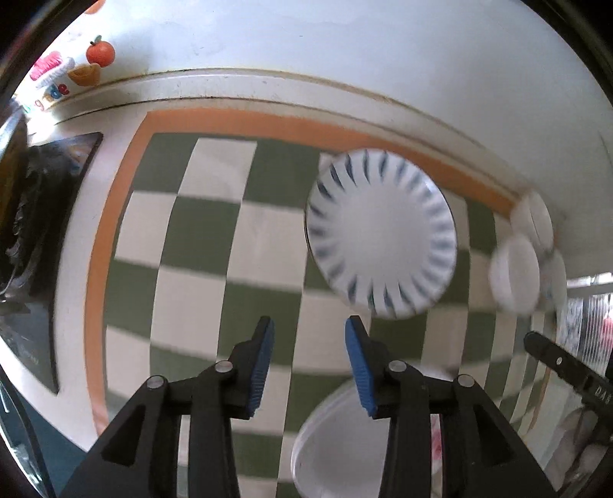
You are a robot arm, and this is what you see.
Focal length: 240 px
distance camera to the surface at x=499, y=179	31 centimetres
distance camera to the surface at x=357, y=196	24 centimetres
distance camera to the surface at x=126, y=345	17 centimetres
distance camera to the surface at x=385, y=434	19 centimetres
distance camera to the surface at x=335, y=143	25 centimetres
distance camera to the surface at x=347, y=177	24 centimetres
